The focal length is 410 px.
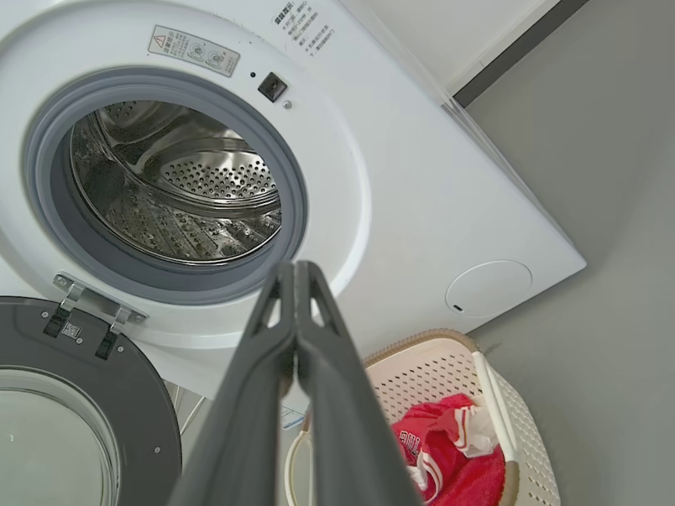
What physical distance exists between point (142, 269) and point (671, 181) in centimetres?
74.3

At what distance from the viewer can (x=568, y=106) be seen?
0.792 metres

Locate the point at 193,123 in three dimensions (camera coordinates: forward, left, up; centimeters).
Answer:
(79.7, 28.9, 25.9)

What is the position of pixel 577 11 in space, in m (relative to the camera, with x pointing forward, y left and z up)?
(0.908, -0.499, 0.507)

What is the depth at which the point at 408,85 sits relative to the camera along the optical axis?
1.296ft

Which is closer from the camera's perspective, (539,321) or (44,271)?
(44,271)

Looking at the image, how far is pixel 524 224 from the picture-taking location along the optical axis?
51.9 centimetres

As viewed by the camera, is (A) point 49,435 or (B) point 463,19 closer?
(A) point 49,435

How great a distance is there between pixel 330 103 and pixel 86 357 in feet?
1.515

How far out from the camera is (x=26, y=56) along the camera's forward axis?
354mm

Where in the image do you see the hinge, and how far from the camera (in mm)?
[120,315], 589 mm

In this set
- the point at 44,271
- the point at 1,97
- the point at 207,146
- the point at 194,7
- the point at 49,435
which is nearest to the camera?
the point at 194,7

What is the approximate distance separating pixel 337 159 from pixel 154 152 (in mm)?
534

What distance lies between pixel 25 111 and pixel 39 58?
65mm

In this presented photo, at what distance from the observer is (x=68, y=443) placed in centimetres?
48.7

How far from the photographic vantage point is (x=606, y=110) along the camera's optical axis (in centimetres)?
72.7

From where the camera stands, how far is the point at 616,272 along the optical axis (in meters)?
0.578

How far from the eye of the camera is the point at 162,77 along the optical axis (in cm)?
38.5
